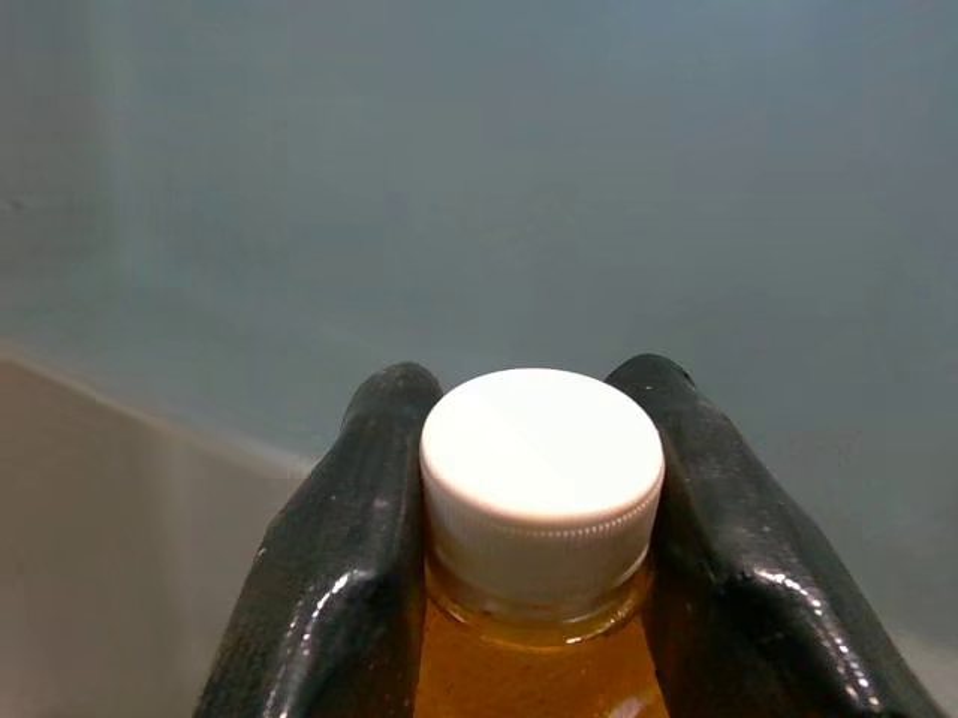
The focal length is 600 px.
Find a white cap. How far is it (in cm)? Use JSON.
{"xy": [544, 467], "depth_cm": 6.5}
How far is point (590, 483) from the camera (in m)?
0.063
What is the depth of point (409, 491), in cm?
6.4
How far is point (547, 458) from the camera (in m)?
0.066
